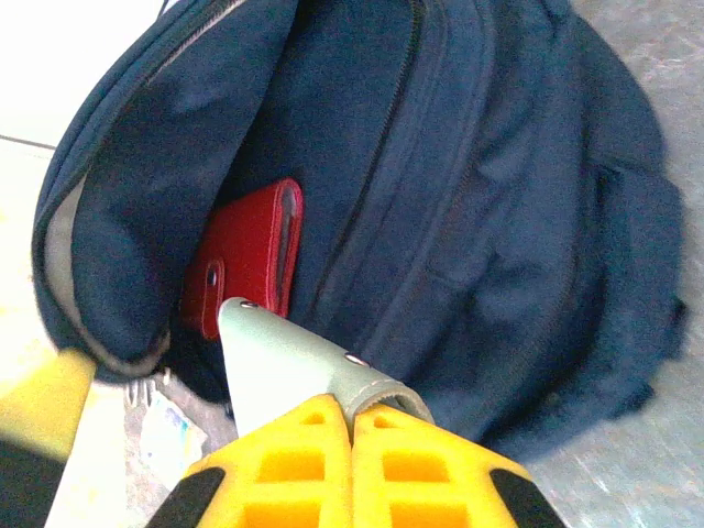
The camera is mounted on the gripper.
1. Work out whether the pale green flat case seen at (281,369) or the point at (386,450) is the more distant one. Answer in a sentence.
For the pale green flat case seen at (281,369) versus the point at (386,450), the deeper object is the pale green flat case seen at (281,369).
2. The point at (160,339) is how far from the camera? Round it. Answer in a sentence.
The estimated depth of the point at (160,339) from the camera is 23 cm.
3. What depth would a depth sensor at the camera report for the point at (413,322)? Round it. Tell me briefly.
The point at (413,322) sits 19 cm from the camera.
